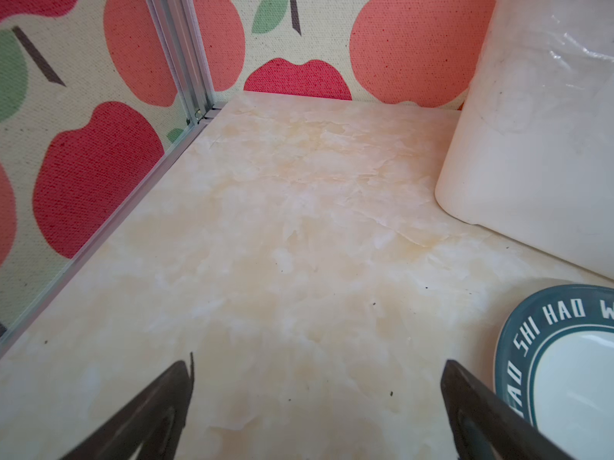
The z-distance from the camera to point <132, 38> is 0.312 m.
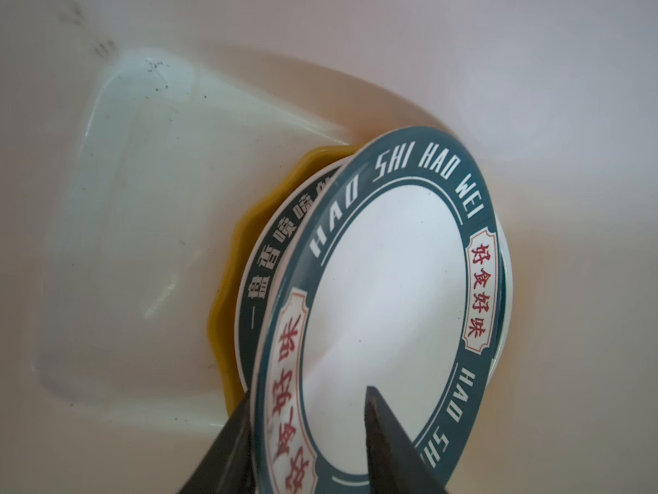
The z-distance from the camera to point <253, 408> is 0.078 m.
